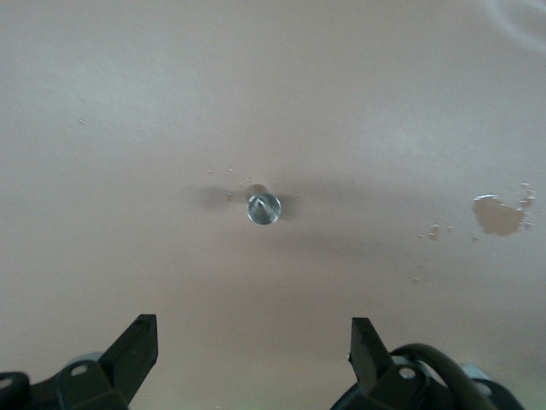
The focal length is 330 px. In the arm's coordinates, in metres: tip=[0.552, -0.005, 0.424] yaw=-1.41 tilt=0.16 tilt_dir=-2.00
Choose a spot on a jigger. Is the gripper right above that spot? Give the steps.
Jigger: at (263, 207)
Going straight down, the gripper lands at: (238, 202)
Error right in the image ≈ 0.034 m
Error up in the image ≈ 0.007 m
Image right, in the arm's axes = (cos(yaw), sin(yaw)) = (cos(-1.41), sin(-1.41)) = (0.160, -0.987)
Image up, in the arm's axes = (-sin(yaw), cos(yaw)) = (0.987, 0.160)
Move = error right * image right + error up * image up = 0.034 * (0.160, -0.987) + 0.007 * (0.987, 0.160) = (0.012, -0.032) m
Goal = tip + move = (0.552, -0.005) + (0.012, -0.032) = (0.564, -0.037) m
Length of the move = sqrt(0.012^2 + (-0.032)^2) = 0.034 m
Lined up (within 0.02 m)? 0.034 >= 0.02, so no
